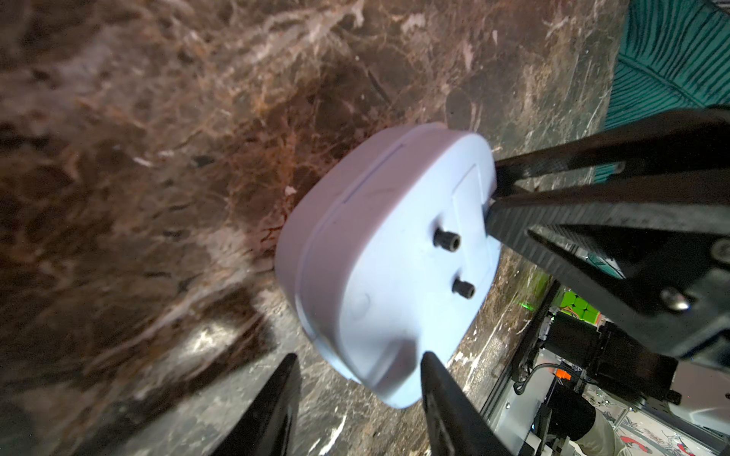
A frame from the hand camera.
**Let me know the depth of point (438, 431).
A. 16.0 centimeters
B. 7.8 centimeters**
B

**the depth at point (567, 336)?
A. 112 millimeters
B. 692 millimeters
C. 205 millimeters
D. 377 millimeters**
D

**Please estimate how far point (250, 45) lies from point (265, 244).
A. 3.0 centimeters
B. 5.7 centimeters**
B

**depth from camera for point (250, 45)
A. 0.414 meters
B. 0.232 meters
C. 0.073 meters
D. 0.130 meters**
C

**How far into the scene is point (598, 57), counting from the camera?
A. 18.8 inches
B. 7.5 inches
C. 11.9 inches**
C

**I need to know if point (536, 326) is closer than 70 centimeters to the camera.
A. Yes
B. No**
A

